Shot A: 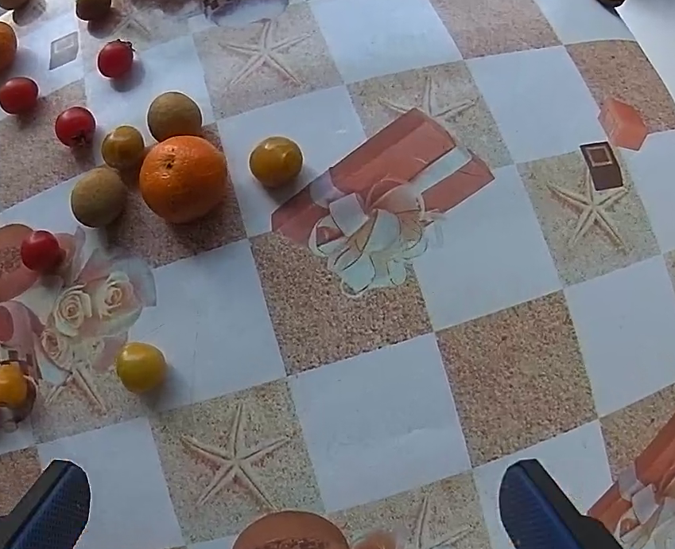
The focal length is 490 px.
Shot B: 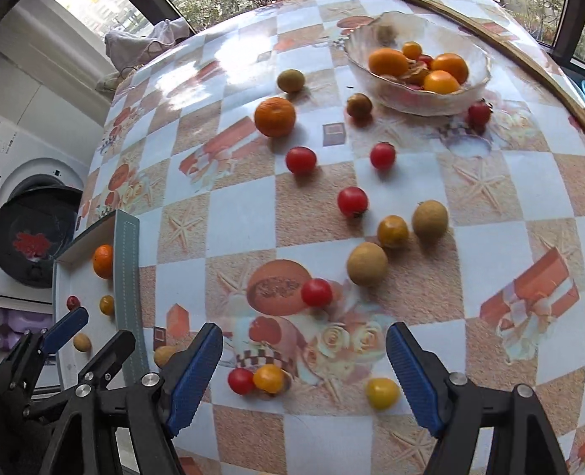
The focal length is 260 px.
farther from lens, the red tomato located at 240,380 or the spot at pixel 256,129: the spot at pixel 256,129
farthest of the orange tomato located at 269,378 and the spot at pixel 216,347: the orange tomato located at 269,378
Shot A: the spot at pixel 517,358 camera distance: 205 mm
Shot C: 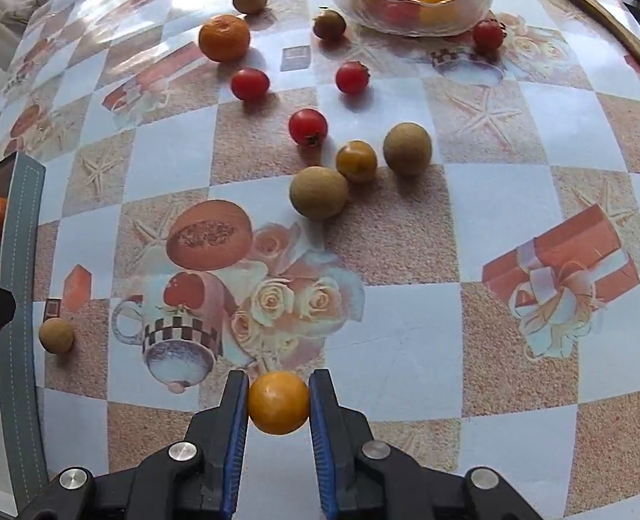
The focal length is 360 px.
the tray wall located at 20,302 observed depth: 194 mm
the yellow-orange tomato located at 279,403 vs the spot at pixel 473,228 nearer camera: the yellow-orange tomato located at 279,403
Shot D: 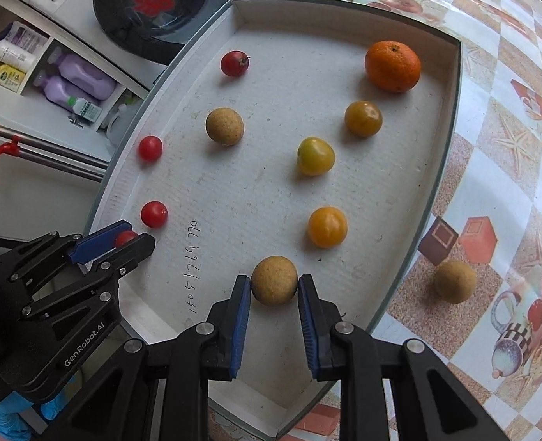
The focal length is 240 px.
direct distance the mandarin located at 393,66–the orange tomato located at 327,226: 107 mm
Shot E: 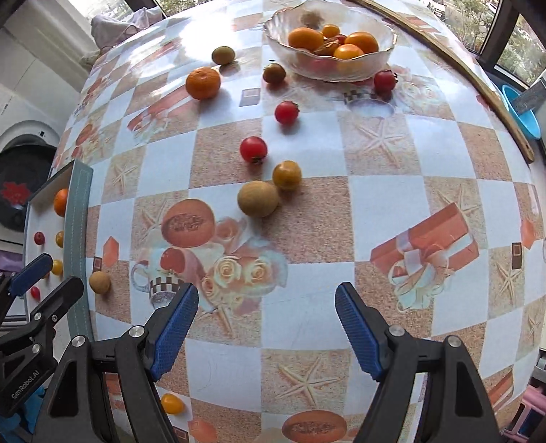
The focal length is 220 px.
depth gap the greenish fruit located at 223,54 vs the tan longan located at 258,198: 51 mm
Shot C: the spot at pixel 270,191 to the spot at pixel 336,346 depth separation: 27 mm
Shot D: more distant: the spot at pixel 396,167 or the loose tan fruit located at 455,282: the spot at pixel 396,167
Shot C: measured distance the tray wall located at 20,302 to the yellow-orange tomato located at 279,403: 225 mm
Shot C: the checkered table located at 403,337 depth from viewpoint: 162 mm
